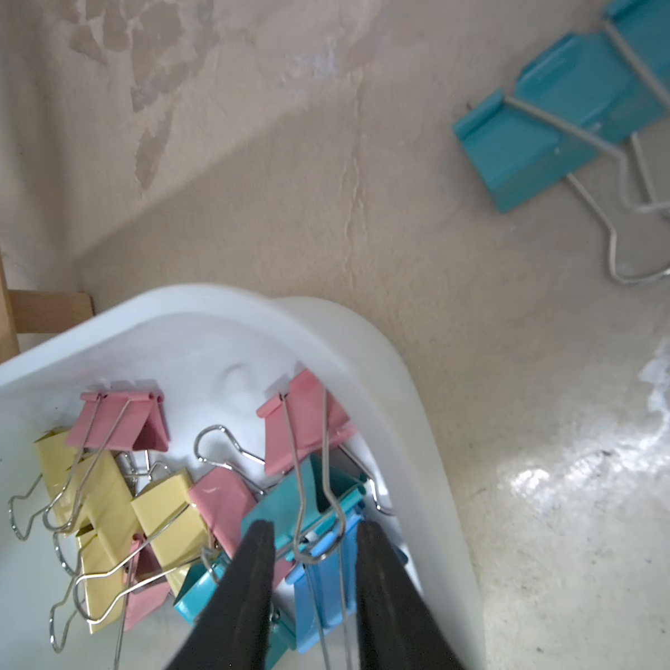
### Turning the photo upside down by flipping it top to bottom, on which side would the blue clip located at (606, 82) appear, left or right?
right

### Pushing the blue clip located at (606, 82) leftward: does that bring it nearer the image centre?
yes

### If the left and right halves of the photo were swapped, would the pink clip located at (140, 434) end up in the right half?
yes

